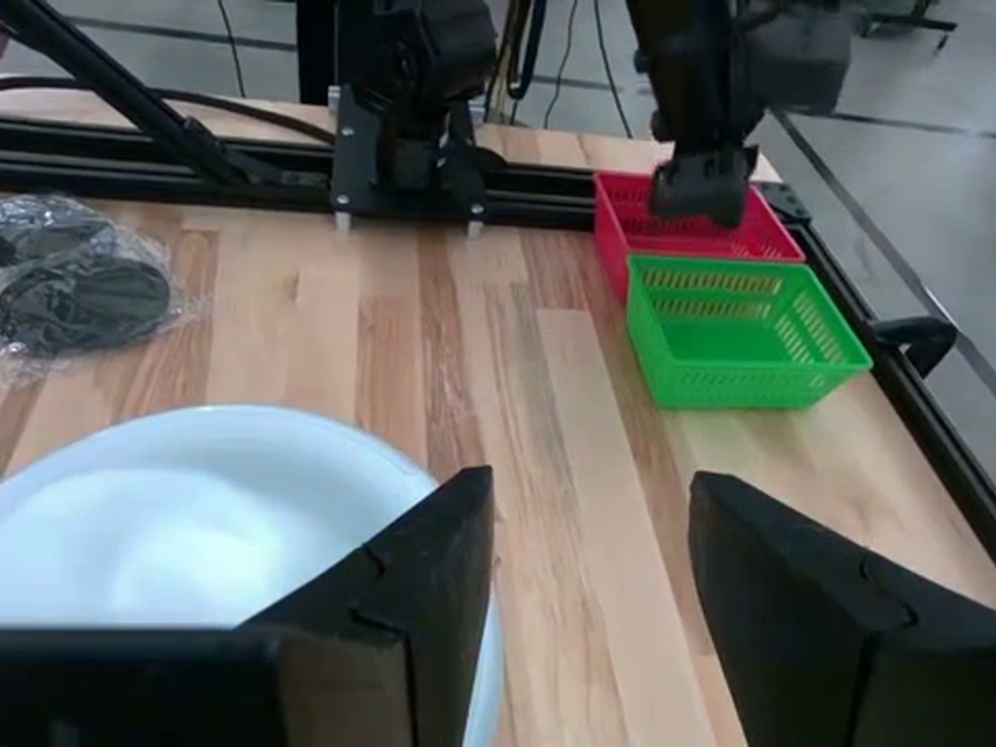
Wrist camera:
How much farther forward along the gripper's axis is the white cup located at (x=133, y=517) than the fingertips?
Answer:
Something like 1.6 cm.
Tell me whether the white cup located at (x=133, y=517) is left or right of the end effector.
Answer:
I'm going with left.
